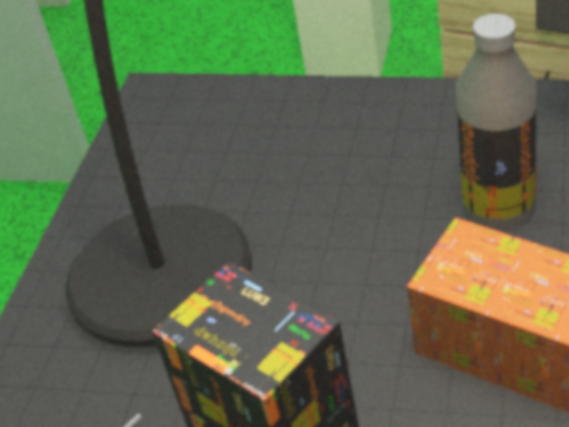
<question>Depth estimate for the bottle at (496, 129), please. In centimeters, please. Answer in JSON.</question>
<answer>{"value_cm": 78.1}</answer>
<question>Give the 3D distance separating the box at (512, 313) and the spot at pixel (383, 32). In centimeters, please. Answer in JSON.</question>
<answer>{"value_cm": 197.0}</answer>
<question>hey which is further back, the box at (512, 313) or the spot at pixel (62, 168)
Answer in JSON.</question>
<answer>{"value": "spot at pixel (62, 168)"}</answer>
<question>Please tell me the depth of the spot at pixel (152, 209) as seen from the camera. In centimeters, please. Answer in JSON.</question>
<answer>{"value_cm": 91.4}</answer>
